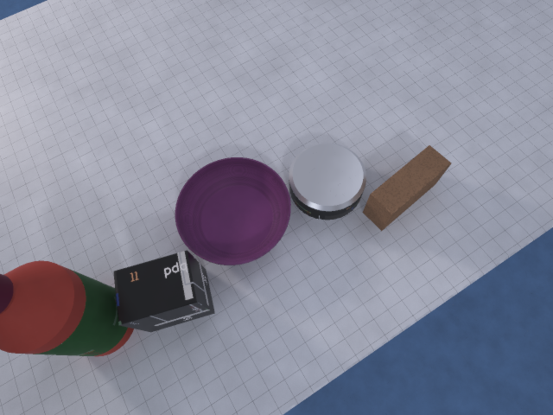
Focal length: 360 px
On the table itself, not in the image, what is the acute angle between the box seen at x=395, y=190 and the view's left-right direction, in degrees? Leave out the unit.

39

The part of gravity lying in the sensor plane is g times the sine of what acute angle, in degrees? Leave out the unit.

24

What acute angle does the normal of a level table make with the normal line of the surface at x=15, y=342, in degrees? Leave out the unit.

57

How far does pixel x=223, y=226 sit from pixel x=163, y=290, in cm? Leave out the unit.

11.3

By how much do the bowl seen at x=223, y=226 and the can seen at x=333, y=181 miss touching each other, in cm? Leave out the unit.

0.6

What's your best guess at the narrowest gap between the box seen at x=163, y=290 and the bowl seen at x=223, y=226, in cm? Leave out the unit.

0.4

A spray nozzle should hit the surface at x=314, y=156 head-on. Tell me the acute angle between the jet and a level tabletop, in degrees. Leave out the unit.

90

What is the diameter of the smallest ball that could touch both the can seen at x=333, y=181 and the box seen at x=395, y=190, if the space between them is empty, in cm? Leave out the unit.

0.9

